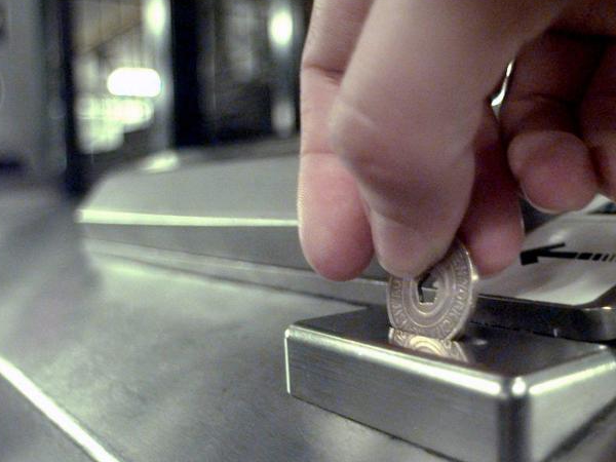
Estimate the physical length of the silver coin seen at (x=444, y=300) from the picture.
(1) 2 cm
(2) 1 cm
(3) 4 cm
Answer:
(1) 2 cm
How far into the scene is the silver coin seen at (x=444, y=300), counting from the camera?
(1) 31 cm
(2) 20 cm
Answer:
(2) 20 cm
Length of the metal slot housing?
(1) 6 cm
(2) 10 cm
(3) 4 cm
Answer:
(1) 6 cm
